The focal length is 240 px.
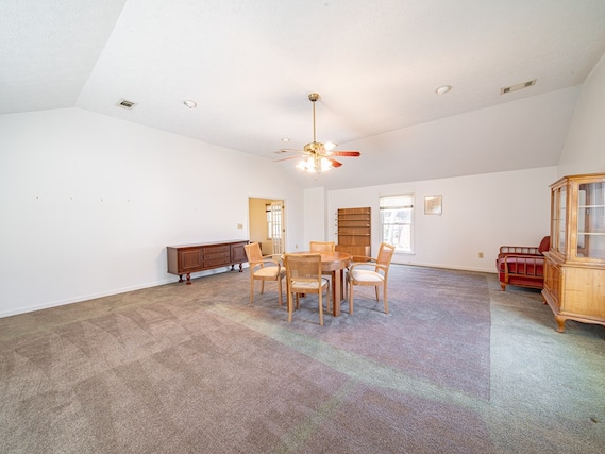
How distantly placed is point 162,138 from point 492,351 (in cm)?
579

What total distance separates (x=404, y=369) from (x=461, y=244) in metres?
4.81

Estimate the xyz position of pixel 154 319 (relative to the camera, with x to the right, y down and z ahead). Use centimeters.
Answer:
(-190, 118, 300)

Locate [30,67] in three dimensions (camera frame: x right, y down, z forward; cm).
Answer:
(-274, -161, 232)

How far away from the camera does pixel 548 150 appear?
4503mm

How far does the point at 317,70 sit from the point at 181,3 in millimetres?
1420

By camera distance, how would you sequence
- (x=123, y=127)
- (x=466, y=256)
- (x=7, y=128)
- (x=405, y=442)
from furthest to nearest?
(x=466, y=256) → (x=123, y=127) → (x=7, y=128) → (x=405, y=442)

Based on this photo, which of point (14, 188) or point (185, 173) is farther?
point (185, 173)

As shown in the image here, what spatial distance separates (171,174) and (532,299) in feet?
21.4

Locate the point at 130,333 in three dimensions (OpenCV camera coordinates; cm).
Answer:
(-195, 120, 263)

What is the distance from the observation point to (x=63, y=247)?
3498mm

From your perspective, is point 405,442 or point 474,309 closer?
point 405,442

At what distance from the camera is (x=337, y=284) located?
10.2ft

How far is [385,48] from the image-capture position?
7.90 feet

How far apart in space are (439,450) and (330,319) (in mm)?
1728

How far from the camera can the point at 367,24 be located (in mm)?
2126

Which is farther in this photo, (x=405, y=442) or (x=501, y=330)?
(x=501, y=330)

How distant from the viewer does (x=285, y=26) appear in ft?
6.96

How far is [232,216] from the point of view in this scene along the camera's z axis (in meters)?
5.89

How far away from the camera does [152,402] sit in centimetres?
163

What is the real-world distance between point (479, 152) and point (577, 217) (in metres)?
2.72

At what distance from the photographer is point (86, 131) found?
3.67 meters

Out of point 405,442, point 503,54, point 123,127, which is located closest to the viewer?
point 405,442
